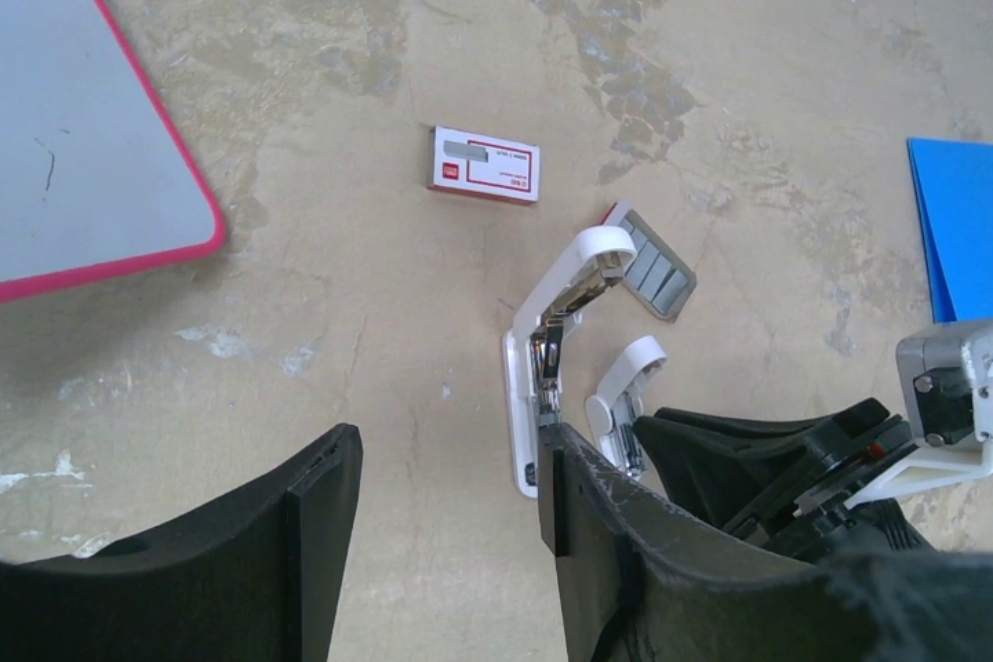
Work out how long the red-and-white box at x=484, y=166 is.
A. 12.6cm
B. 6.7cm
B. 6.7cm
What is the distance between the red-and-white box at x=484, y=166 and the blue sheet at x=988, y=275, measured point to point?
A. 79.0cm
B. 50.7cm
B. 50.7cm
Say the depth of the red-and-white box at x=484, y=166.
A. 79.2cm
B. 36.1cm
B. 36.1cm
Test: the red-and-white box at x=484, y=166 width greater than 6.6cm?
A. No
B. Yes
A. No
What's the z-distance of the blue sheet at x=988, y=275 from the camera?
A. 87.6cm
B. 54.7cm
B. 54.7cm
